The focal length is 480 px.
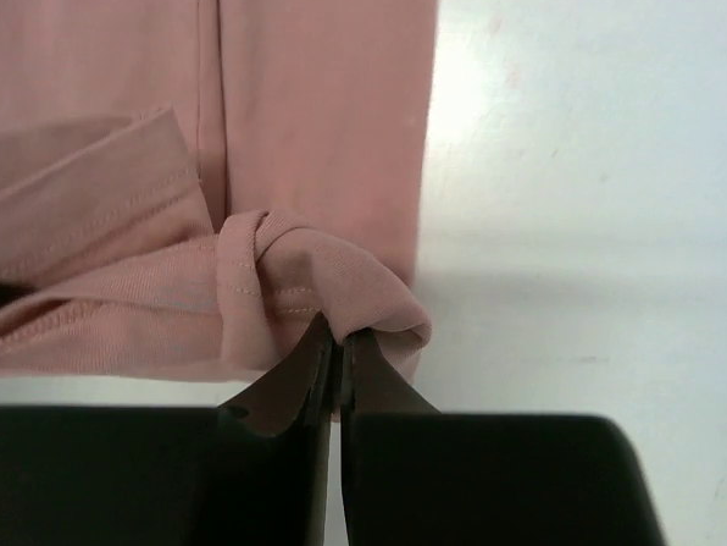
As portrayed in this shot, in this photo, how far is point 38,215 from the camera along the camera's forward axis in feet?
0.497

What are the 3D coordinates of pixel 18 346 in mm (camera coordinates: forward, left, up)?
(147, 107, -23)

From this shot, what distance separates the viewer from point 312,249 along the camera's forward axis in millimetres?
141

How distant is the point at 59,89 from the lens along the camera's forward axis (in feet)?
0.669

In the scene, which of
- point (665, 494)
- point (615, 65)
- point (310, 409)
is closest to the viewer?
point (310, 409)

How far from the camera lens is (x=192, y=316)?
0.510ft

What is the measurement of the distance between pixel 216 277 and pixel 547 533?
0.130m

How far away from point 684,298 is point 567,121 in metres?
0.094

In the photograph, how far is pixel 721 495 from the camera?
222 millimetres

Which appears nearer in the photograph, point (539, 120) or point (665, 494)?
point (539, 120)

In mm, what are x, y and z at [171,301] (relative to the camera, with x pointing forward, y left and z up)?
(150, 60, -9)

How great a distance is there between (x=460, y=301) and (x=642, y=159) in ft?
0.319

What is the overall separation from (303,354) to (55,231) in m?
0.105

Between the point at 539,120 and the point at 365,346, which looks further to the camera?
the point at 539,120

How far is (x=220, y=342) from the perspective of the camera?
15.8 centimetres

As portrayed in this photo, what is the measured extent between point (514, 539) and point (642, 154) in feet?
0.702

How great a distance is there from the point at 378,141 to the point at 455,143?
0.107 feet

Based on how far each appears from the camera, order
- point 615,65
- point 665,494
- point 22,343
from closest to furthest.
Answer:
point 22,343 → point 615,65 → point 665,494

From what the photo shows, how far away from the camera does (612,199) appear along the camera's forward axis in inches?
8.03

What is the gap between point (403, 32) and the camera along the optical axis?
196 mm

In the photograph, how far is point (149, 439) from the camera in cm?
3.2

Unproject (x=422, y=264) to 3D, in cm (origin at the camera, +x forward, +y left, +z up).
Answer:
(21.1, -2.6, 0.4)

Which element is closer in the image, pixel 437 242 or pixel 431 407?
pixel 431 407
